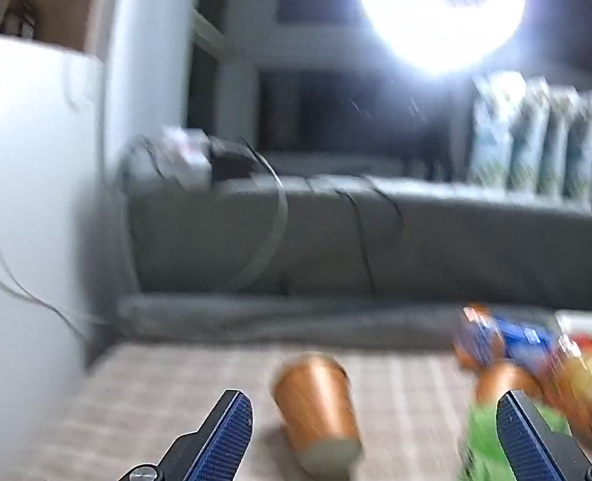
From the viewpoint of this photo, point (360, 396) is 385 millimetres away.
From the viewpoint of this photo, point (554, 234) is 466 millimetres away.
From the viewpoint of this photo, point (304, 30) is 1150 millimetres away.
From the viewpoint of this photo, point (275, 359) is 461 millimetres away.
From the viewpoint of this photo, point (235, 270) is 533 millimetres away.
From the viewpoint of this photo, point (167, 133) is 494 millimetres away.
